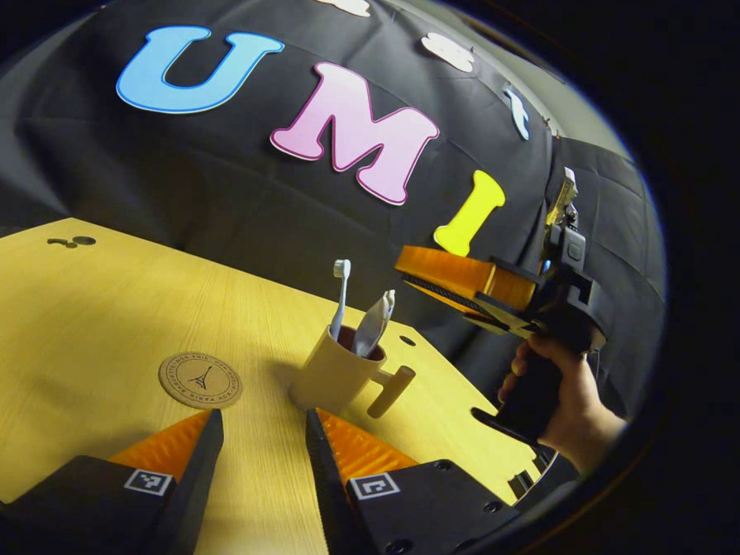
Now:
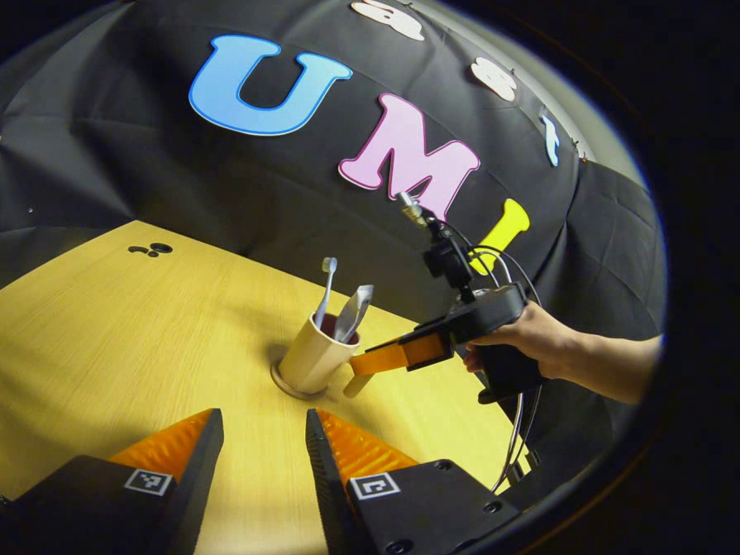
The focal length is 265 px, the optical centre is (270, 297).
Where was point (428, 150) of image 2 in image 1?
[376, 117]
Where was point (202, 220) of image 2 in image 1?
[132, 211]
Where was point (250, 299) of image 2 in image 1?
[169, 289]
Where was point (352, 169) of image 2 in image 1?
[286, 138]
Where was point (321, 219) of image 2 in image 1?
[257, 199]
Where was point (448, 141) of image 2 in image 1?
[399, 107]
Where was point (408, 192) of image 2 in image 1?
[357, 162]
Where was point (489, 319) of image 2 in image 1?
moved
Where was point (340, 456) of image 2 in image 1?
on the gripper
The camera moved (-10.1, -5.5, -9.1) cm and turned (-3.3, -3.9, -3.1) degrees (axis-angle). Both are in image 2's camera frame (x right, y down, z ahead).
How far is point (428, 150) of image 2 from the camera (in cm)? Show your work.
In image 1: (376, 117)
Lens distortion: too large to triangulate
Estimated depth ≈ 47.5 cm
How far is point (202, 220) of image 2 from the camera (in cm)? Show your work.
In image 1: (132, 211)
Lens distortion: too large to triangulate
Estimated depth ≈ 62.5 cm
